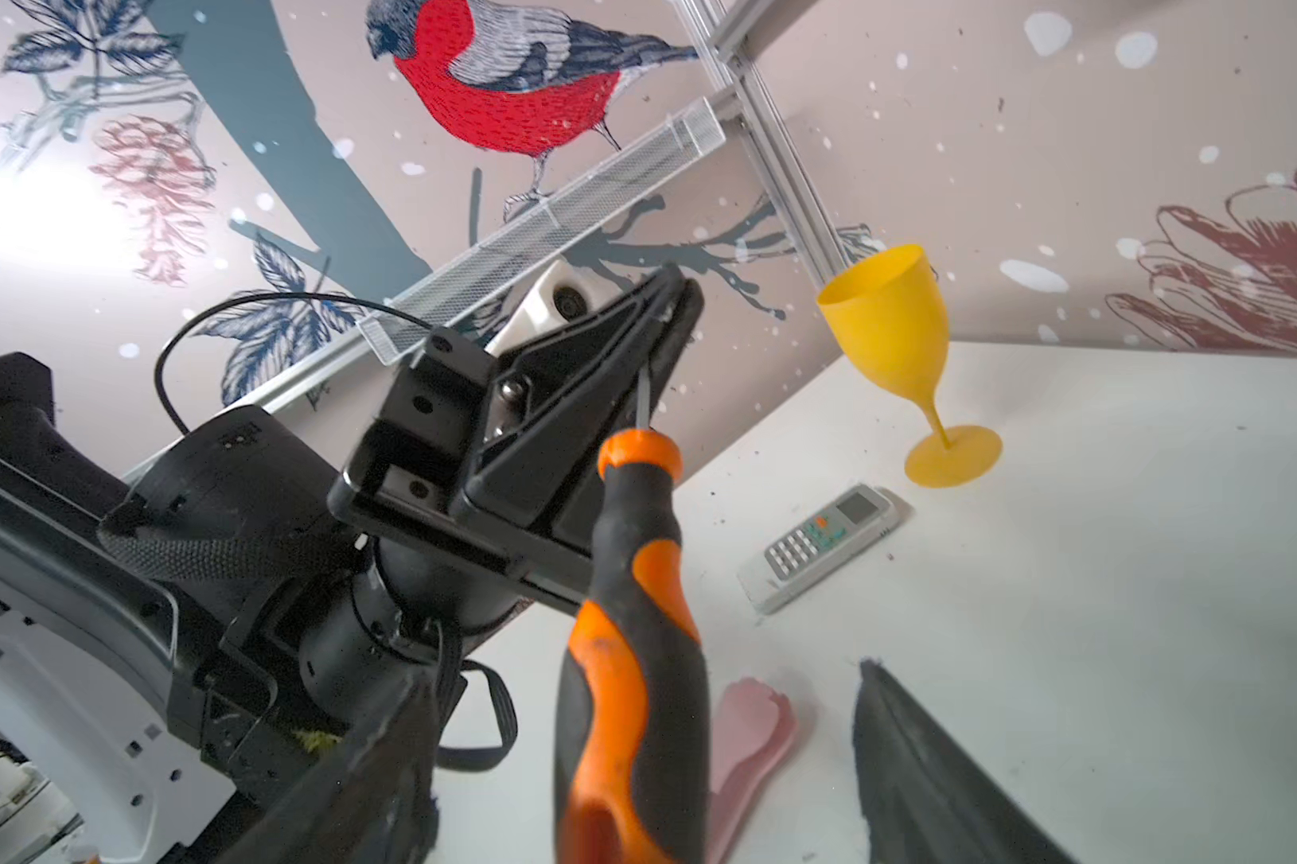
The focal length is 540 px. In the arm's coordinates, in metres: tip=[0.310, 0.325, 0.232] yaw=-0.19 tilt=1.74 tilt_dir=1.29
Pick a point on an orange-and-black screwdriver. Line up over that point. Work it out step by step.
Orange-and-black screwdriver: at (630, 619)
Going straight down, the gripper lands at: (641, 692)
Offset right in the picture ≈ 0.005 m, after correcting for the viewing angle (in raw pixels, the point is left of the landing spot)
Offset up in the picture ≈ 0.002 m
Picture right, in the arm's axes = (cos(yaw), sin(yaw)) = (cos(-0.19), sin(-0.19)) = (0.982, -0.189)
Picture up, in the arm's axes = (-sin(yaw), cos(yaw)) = (0.189, 0.982)
Move = offset right * picture right + offset up * picture up = 0.005 * (0.982, -0.189) + 0.002 * (0.189, 0.982) = (0.005, 0.001) m
Goal = tip + move = (0.310, 0.325) + (0.005, 0.001) = (0.315, 0.326) m
Length of the move = sqrt(0.005^2 + 0.001^2) = 0.005 m
Lined up to begin with (within 0.02 m)? 0.005 < 0.02, so yes
